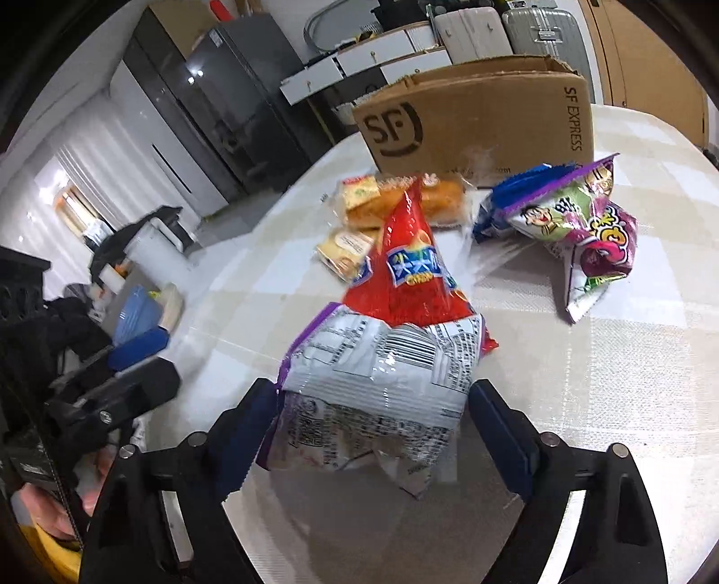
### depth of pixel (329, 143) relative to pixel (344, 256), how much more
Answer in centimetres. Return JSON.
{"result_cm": 183.0}

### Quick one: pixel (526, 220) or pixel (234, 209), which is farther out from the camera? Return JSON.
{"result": "pixel (234, 209)"}

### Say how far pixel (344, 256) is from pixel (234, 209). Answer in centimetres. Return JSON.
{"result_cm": 337.4}

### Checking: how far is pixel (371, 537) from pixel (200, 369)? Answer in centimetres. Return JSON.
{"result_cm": 24.0}

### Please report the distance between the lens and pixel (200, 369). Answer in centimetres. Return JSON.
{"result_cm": 25.1}

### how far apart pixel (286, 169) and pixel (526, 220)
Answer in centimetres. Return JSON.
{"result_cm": 249.8}

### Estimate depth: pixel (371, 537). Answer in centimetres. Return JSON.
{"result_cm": 10.7}

